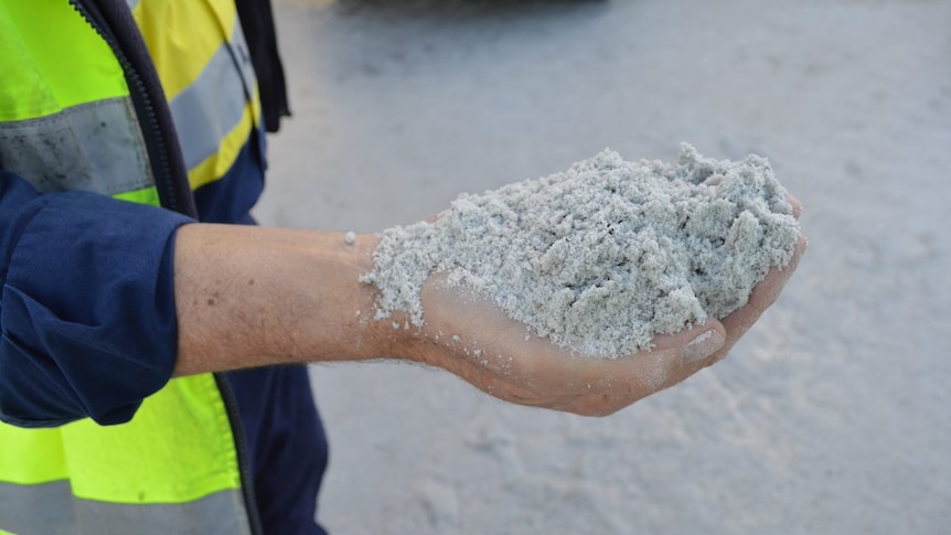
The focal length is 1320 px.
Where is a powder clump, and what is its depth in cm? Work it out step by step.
Pixel: (602, 247)
Edges: (361, 277), (798, 227)
Size in the image = sqrt((798 - 361)^2 + (277 - 227)^2) = 440 px
True size: about 17.5 cm
Depth = focal length * true size / size in the image = 1320 * 17.5 / 440 = 52.5 cm
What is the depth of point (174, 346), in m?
0.497
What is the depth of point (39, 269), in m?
0.477
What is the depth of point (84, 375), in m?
0.483
